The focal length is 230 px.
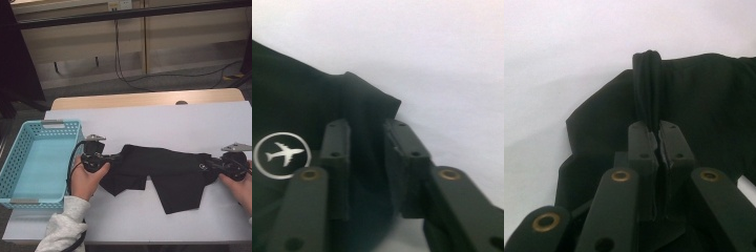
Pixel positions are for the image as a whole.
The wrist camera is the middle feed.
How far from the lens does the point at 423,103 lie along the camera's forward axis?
0.436ft

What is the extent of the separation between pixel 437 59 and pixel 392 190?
3.87 inches

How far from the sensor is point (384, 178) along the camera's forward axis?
3.67 inches

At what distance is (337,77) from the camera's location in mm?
126

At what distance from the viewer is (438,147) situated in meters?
0.119

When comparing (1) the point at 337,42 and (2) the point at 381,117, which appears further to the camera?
(1) the point at 337,42

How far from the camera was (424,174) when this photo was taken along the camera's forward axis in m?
0.074

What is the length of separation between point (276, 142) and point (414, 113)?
74 mm

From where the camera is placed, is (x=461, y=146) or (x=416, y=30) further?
(x=416, y=30)

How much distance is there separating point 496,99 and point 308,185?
11.5 cm

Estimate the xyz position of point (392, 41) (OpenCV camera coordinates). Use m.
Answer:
(0.009, -0.058, 0.158)

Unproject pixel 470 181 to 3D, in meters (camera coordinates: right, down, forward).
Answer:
(0.026, 0.016, 0.069)

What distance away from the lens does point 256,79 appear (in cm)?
13.0

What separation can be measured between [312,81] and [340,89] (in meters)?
0.021

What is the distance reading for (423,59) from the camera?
15.0cm

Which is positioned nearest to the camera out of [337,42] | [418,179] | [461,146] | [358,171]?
[418,179]

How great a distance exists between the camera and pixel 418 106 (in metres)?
0.132
